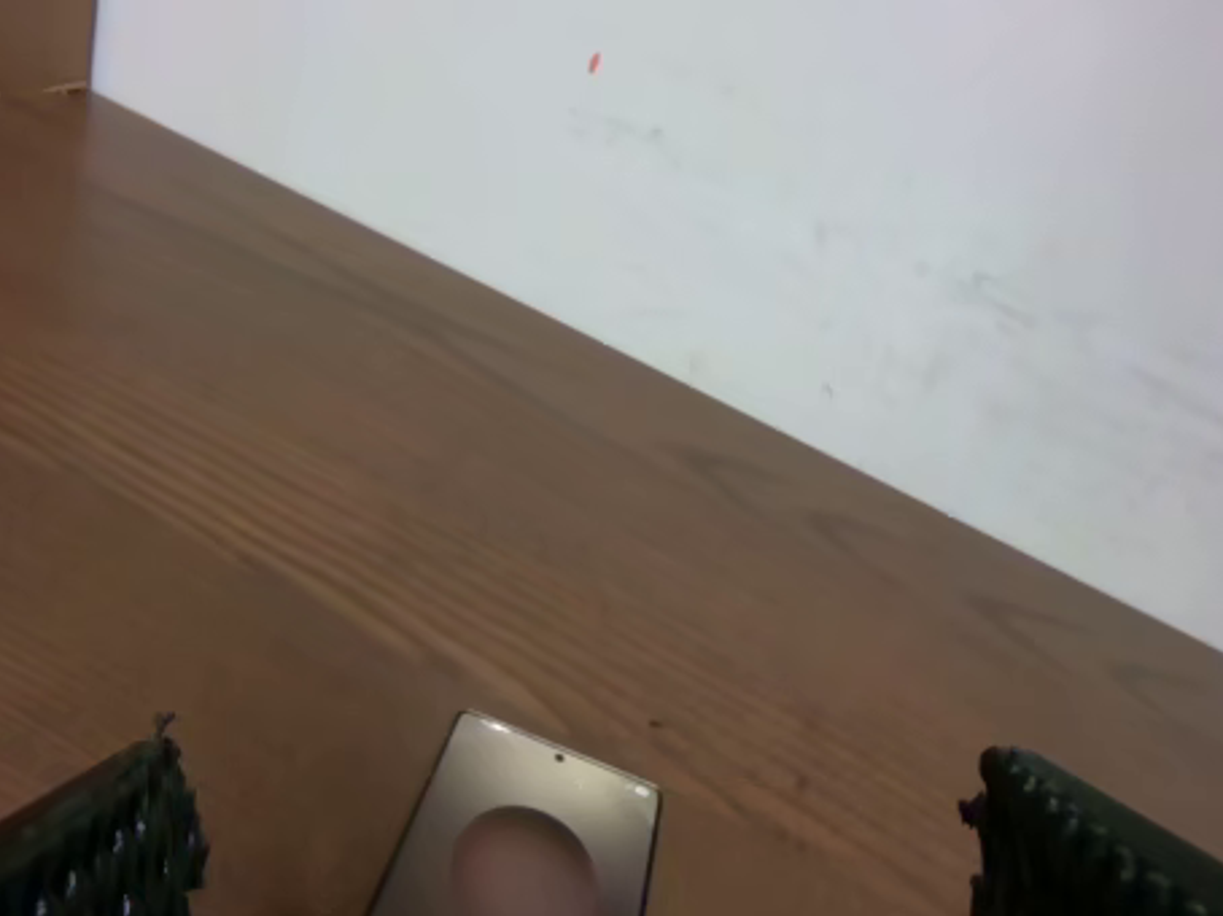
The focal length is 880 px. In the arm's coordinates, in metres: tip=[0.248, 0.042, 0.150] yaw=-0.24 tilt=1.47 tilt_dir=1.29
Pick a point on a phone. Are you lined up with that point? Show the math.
Phone: at (515, 879)
Where the gripper would land if lowered straight down: below the picture
Error right in the picture ~ 0.037 m
Error up in the picture ~ 0.099 m
Picture right, in the arm's axes = (cos(yaw), sin(yaw)) = (cos(-0.24), sin(-0.24)) = (0.971, -0.238)
Picture up, in the arm's axes = (-sin(yaw), cos(yaw)) = (0.238, 0.971)
Move = error right * picture right + error up * picture up = 0.037 * (0.971, -0.238) + 0.099 * (0.238, 0.971) = (0.059, 0.087) m
Goal = tip + move = (0.248, 0.042) + (0.059, 0.087) = (0.307, 0.129) m
Length of the move = sqrt(0.059**2 + 0.087**2) = 0.105 m
Lined up (within 0.02 m)? 0.105 >= 0.02, so no
